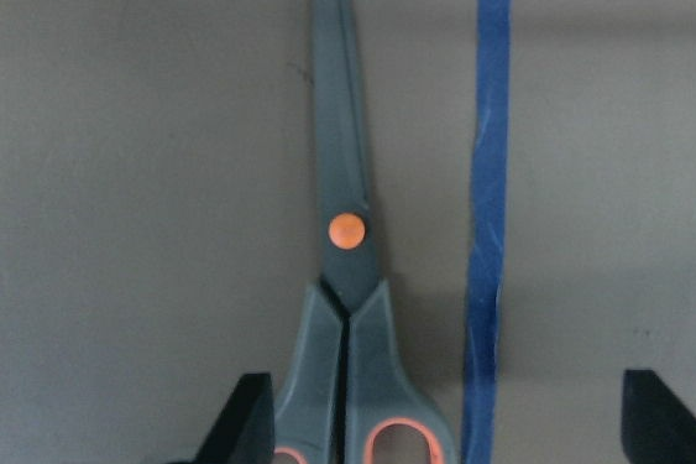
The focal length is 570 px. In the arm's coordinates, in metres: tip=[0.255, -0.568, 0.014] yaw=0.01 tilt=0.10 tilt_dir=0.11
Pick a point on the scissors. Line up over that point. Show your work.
Scissors: pixel (348, 389)
Where the gripper would land: (434, 362)
Offset right in the picture ≈ -0.027 m
Offset up in the picture ≈ -0.003 m
Picture right, in the arm's axes = (cos(yaw), sin(yaw)) = (cos(0.01), sin(0.01)) = (1.000, 0.010)
Picture up, in the arm's axes = (-sin(yaw), cos(yaw)) = (-0.010, 1.000)
Move = offset right × picture right + offset up × picture up = -0.027 × (1.000, 0.010) + (-0.003) × (-0.010, 1.000) = (-0.027, -0.003) m
New position = tip + move = (0.255, -0.568) + (-0.027, -0.003) = (0.228, -0.571) m
Length of the move = √((-0.027)² + (-0.003)²) = 0.027 m
Already lined up (within 0.02 m)? 0.027 ≥ 0.02, so no
